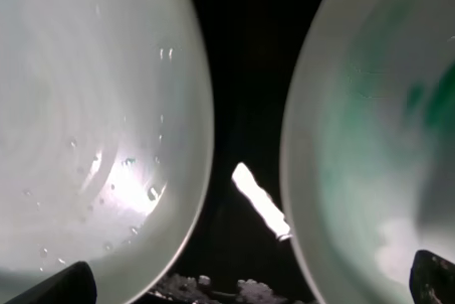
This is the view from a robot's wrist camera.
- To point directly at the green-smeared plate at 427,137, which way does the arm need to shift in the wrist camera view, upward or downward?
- up
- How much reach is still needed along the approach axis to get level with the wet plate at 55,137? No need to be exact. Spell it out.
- four centimetres
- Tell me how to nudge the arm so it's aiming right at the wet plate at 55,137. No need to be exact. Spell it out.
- left: seven centimetres, up: three centimetres
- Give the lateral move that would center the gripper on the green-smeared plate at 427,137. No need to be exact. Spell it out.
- right: six centimetres
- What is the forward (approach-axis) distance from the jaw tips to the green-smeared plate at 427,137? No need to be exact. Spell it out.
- two centimetres
